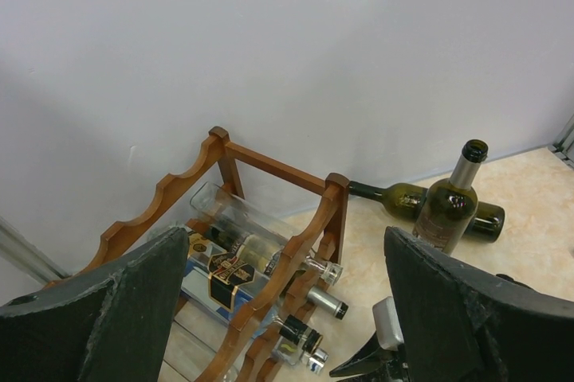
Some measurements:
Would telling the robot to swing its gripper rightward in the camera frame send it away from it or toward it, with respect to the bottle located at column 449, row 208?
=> toward it
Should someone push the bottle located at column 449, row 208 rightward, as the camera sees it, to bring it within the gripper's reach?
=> no
